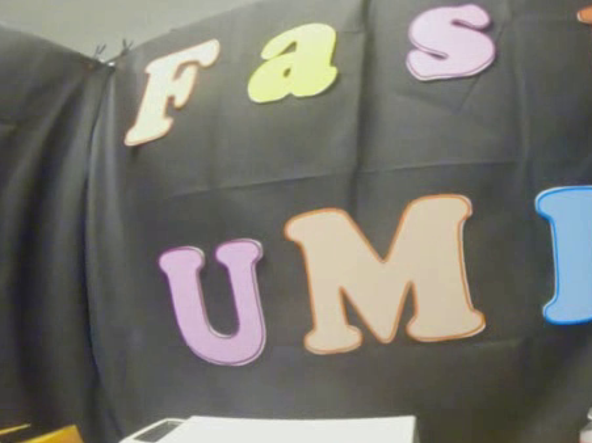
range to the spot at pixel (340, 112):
88 cm
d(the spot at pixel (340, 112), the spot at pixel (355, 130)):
6 cm
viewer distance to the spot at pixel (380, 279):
80 cm
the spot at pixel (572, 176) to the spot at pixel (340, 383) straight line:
69 cm
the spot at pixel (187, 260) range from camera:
94 cm
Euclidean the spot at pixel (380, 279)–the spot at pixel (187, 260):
45 cm
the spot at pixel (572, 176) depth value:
70 cm
